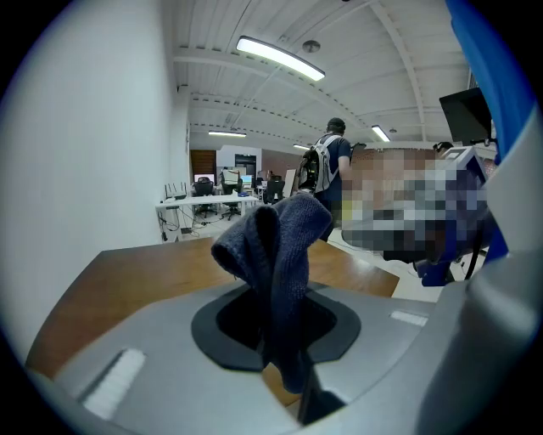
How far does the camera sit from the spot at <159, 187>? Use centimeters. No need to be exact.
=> Close to 131 cm.
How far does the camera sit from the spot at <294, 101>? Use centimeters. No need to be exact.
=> Close to 254 cm.
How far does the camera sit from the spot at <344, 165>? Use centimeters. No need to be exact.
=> Close to 89 cm.
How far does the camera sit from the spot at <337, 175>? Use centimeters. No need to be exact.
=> Close to 102 cm.
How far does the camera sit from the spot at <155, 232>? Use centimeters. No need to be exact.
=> Close to 106 cm.
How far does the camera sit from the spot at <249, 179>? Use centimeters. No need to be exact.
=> Close to 425 cm.
